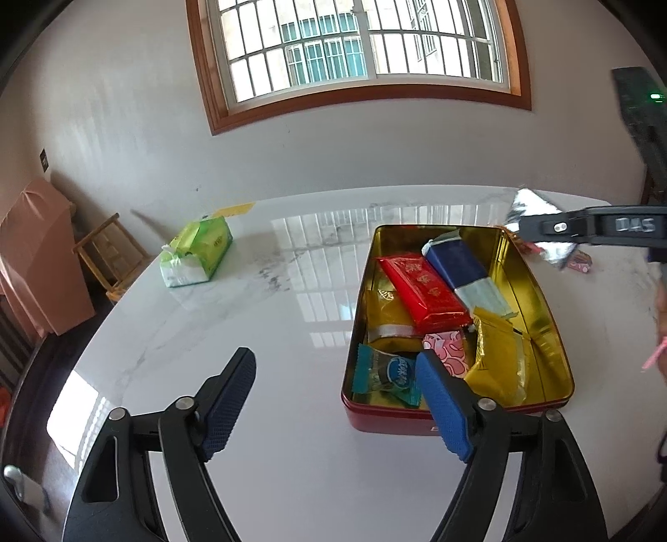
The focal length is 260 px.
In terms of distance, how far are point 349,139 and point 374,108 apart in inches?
7.08

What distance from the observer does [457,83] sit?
788 mm

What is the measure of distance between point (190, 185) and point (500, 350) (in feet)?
4.711

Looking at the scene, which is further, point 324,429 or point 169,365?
point 169,365

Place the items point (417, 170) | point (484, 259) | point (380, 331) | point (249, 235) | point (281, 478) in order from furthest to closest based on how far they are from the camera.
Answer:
point (417, 170), point (249, 235), point (484, 259), point (380, 331), point (281, 478)

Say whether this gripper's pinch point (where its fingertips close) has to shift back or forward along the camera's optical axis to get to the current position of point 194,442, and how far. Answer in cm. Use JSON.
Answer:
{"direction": "back", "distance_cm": 7.5}

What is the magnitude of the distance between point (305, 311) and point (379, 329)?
106 millimetres

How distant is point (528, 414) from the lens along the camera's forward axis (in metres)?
0.123

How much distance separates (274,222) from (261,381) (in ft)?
1.182

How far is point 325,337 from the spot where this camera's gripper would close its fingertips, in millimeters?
134

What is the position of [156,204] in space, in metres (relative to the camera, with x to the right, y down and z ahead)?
(-1.049, -0.456, 1.202)

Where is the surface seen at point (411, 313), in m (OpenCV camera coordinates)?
(0.070, 0.029, 0.224)

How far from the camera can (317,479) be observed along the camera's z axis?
5.96 inches

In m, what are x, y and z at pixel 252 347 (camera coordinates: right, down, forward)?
(-0.089, 0.072, 0.264)

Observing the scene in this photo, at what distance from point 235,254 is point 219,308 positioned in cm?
14.0

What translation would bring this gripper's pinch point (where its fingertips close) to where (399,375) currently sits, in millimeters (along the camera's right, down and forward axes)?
(50, 38, 55)

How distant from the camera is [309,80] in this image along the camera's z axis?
984 millimetres

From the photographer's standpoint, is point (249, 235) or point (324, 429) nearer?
point (324, 429)

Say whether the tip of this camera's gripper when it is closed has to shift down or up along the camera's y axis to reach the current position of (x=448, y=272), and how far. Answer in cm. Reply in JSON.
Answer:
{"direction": "up", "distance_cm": 4.4}

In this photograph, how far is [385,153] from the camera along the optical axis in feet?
3.328

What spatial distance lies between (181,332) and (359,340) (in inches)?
9.70

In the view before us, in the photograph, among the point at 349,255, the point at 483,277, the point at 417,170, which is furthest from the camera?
the point at 417,170

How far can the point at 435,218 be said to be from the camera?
0.424 m

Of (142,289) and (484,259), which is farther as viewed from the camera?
(142,289)

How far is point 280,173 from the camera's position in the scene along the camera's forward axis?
1099 mm

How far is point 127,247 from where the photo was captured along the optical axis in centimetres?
121.6

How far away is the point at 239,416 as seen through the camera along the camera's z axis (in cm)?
20.0
